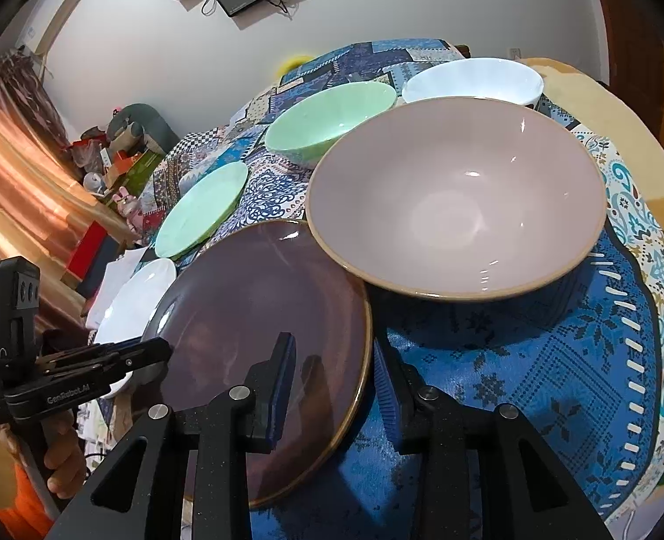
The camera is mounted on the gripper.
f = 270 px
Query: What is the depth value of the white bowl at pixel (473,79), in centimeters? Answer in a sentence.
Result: From where the picture was taken, the white bowl at pixel (473,79) is about 21.1 cm away.
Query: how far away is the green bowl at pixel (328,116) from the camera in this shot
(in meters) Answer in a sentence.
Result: In this image, the depth of the green bowl at pixel (328,116) is roughly 0.290 m.
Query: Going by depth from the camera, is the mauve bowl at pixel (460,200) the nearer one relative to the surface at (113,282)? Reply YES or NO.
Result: YES
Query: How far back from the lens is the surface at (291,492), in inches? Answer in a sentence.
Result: From the lens, the surface at (291,492) is about 3.6 in away.
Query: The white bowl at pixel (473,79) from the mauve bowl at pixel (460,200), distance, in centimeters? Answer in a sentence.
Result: Measured point to point, the white bowl at pixel (473,79) and the mauve bowl at pixel (460,200) are 18.7 cm apart.
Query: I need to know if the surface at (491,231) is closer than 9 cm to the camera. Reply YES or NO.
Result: NO
